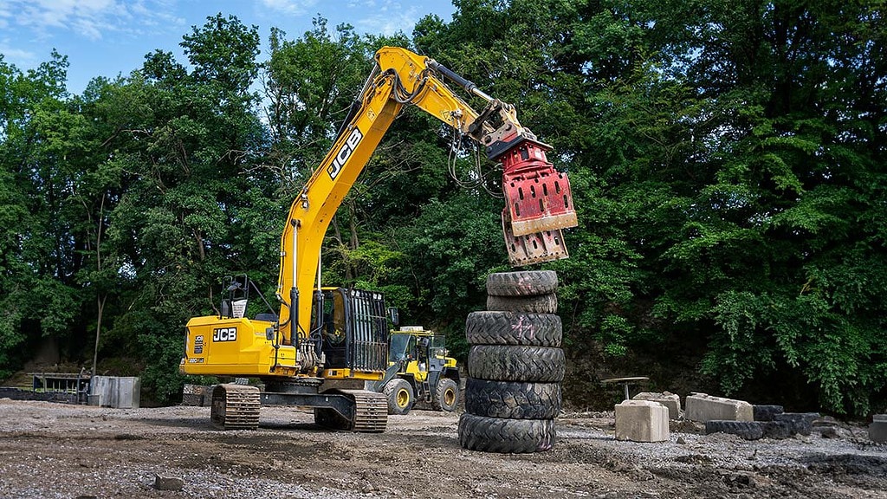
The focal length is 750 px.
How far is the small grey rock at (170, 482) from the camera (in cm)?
558.6
